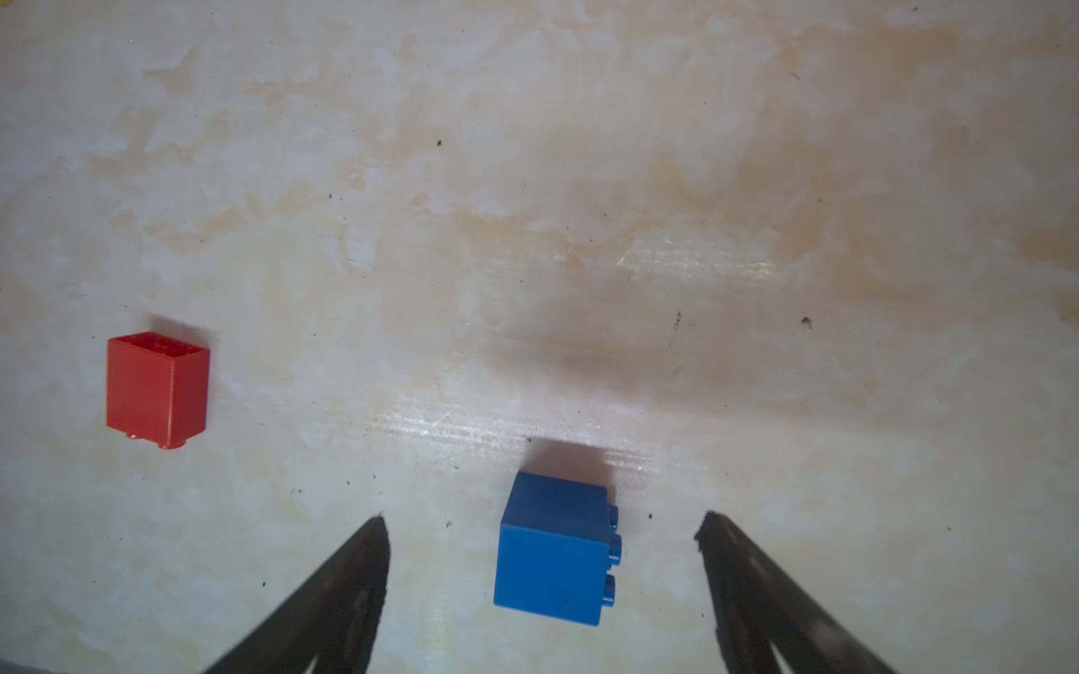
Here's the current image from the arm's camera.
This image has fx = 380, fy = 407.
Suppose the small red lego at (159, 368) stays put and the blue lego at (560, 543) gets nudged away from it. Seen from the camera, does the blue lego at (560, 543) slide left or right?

right

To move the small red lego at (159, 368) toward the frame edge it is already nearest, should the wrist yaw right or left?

right

